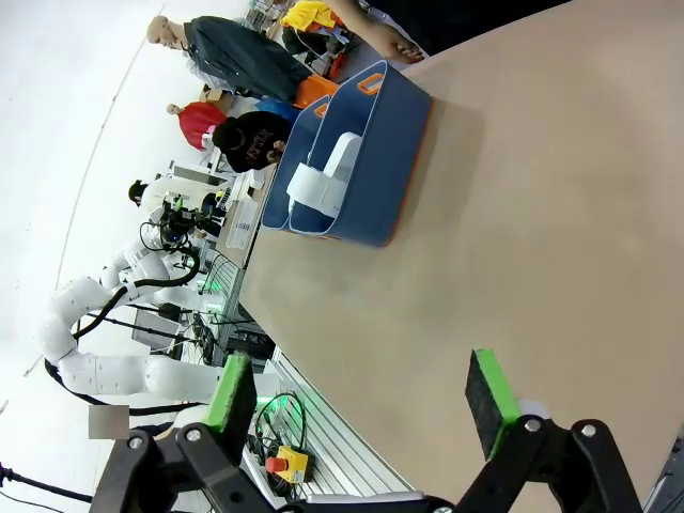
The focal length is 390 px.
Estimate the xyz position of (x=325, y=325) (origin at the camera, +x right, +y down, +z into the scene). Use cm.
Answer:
(-3.0, 10.5, 65.6)

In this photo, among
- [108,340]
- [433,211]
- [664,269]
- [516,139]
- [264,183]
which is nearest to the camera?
[664,269]

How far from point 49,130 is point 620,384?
5820mm

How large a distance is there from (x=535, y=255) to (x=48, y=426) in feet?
19.627

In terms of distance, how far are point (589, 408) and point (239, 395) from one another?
26.3 centimetres

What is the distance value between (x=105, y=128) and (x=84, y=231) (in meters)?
1.439

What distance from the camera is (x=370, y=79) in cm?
60.9

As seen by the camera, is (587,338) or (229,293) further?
(229,293)

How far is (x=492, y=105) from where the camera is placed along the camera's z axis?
0.428 meters

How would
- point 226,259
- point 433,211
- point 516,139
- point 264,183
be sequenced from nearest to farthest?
point 516,139
point 433,211
point 264,183
point 226,259

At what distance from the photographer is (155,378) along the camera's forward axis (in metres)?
0.943

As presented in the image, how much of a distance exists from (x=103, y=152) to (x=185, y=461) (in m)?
5.612

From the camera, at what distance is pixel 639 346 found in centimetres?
21.9

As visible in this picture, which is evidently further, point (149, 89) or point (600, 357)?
point (149, 89)

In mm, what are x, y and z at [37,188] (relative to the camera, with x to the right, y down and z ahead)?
(-4108, -1017, 3993)

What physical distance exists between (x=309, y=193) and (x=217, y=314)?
1988 mm

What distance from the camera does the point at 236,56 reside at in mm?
1974

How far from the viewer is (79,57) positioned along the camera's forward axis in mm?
3825

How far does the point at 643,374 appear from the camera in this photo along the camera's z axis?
0.210m

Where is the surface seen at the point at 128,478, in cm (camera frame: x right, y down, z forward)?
(-5.3, 5.3, 7.5)

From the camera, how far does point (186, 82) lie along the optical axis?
185.98 inches

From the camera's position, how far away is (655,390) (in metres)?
0.198

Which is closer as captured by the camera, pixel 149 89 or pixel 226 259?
pixel 226 259
